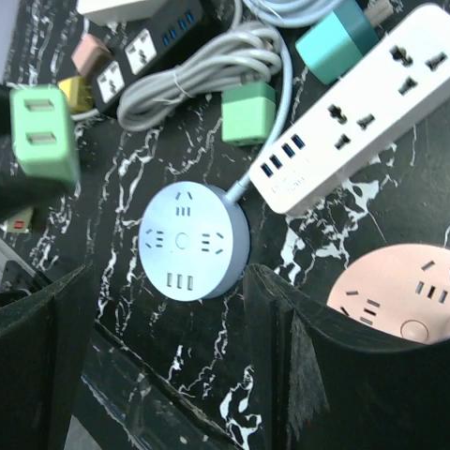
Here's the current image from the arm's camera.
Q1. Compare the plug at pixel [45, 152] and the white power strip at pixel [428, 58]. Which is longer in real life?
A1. The white power strip.

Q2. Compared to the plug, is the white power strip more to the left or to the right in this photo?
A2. Right.

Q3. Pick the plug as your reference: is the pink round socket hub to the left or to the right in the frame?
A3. Right.

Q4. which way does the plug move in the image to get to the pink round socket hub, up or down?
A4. Down.

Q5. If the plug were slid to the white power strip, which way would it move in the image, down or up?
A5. Up.

